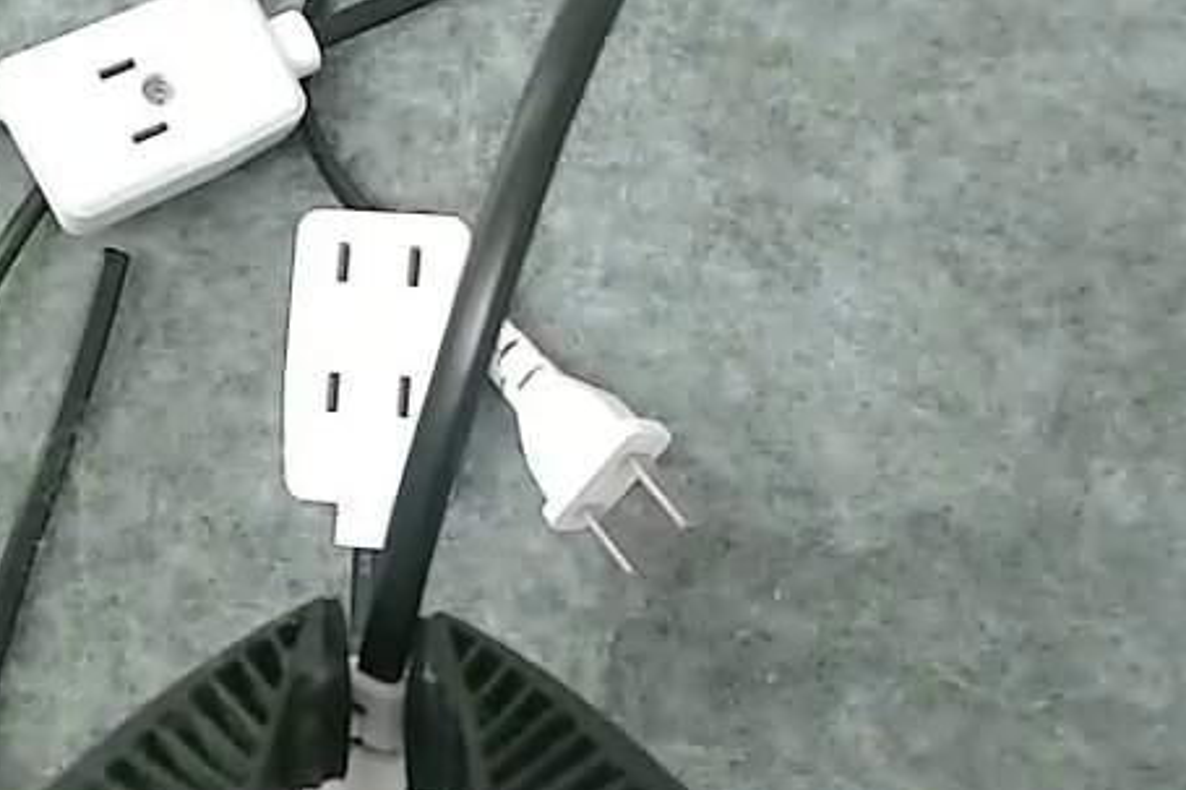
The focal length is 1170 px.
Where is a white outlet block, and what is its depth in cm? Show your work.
Position in the image: (376, 272)
Edges: (308, 499), (390, 213)
Size in the image = √((390 - 308)² + (499 - 213)²) = 298 px
Actual size ≈ 5.0 cm
Distance = focal length × actual size / size in the image = 1170 × 5.0 / 298 = 19.6 cm
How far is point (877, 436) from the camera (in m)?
0.209
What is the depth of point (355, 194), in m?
0.225
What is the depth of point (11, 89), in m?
0.208
